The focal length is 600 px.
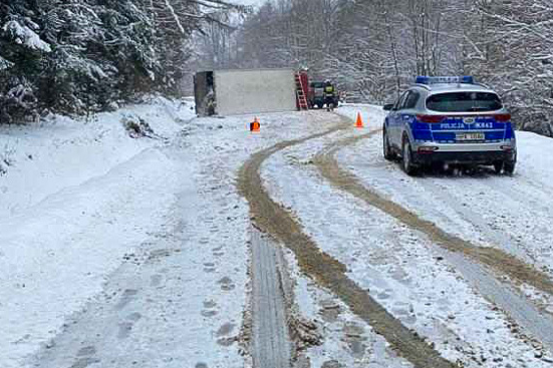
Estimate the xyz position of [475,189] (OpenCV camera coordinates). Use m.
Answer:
(3.34, 0.08, 9.96)

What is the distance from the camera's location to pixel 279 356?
4.15 meters

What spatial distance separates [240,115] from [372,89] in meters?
26.6

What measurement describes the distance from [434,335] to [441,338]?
2.7 inches

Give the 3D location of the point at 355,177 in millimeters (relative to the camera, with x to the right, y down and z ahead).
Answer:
(1523, -115, 11491)

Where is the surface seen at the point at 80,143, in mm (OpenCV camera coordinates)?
(-4570, -942, 14542)

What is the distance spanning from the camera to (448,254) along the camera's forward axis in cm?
632

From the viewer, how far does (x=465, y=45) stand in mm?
34352

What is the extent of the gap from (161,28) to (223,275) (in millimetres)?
25981

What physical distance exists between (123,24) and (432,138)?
1294 centimetres

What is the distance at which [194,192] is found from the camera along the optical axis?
10.9 m

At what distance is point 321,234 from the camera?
7.43 m

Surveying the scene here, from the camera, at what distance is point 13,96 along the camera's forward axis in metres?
14.7

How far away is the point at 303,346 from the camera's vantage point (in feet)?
14.1

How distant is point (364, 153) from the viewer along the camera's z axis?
1536cm

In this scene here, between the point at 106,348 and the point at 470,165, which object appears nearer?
the point at 106,348

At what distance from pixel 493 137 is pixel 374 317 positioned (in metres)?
7.27

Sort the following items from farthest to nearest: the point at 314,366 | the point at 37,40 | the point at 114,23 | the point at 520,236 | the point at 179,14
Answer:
1. the point at 179,14
2. the point at 114,23
3. the point at 37,40
4. the point at 520,236
5. the point at 314,366

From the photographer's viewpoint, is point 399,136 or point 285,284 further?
point 399,136

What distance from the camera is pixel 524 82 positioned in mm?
21346

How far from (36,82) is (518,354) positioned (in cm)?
1389

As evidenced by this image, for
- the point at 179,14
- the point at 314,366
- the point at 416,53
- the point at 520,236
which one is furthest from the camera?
the point at 416,53
